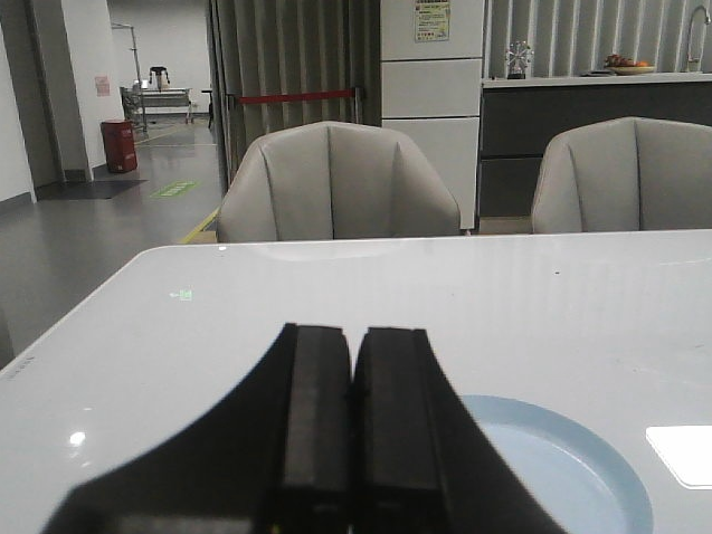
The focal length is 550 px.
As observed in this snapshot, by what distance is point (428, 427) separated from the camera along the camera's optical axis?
85 millimetres

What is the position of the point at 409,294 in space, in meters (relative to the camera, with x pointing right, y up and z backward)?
(0.068, -0.034, -0.692)

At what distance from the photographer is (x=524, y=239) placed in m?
0.895

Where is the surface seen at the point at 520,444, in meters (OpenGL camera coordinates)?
(0.122, -0.132, -0.418)

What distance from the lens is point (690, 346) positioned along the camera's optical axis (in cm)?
54.8

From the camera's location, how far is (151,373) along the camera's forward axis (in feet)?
1.735

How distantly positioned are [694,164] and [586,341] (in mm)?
683

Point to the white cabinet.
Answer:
(434, 87)

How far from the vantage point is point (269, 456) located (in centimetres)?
7.4

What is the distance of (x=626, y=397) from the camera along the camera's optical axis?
470 mm

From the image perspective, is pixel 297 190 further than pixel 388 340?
Yes

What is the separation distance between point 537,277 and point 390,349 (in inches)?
26.42

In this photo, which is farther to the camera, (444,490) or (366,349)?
(366,349)

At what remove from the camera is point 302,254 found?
2.811 ft

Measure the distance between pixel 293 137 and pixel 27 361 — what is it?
28.67 inches

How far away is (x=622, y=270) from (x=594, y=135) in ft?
1.423

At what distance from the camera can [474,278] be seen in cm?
73.8

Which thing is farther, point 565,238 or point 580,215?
point 580,215
